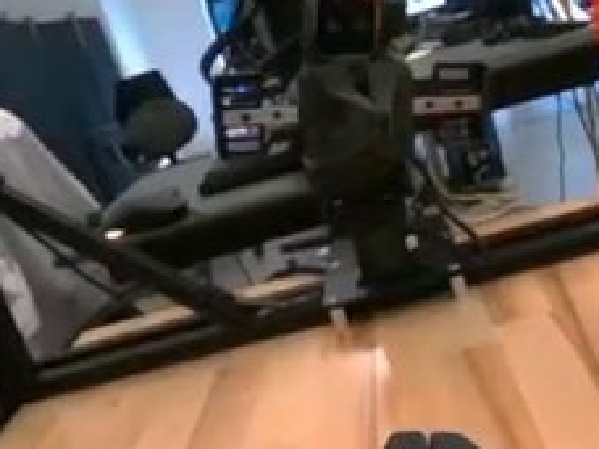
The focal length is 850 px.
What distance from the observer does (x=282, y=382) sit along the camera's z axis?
2.167 feet

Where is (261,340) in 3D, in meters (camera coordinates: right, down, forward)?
(-0.033, 0.105, 0.768)

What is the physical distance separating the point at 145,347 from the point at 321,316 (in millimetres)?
169

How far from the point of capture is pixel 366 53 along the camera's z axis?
1.892 ft

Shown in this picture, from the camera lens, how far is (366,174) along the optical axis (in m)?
0.721

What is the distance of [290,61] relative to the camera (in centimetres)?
61.8

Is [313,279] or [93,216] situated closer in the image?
[313,279]

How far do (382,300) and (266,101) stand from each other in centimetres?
23.7

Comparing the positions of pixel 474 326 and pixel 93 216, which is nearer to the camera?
pixel 474 326

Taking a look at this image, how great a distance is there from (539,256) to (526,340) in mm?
155

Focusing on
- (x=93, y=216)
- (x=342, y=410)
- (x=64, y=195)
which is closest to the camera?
(x=342, y=410)

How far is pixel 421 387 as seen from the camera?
57.4 centimetres

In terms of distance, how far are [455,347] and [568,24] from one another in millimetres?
646

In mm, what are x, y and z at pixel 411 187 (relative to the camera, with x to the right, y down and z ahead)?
(98, -30, 740)

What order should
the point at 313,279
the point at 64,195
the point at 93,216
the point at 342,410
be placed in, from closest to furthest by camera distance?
the point at 342,410, the point at 313,279, the point at 93,216, the point at 64,195

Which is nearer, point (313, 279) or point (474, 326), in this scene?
point (474, 326)

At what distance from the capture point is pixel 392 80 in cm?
53.9

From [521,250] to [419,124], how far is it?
0.206 meters

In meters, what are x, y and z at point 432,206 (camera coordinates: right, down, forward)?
(0.120, -0.015, 0.764)

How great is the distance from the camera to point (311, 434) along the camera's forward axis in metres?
0.558

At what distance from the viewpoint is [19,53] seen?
5187 millimetres

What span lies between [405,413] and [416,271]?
214 mm

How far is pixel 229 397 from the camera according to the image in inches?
26.10
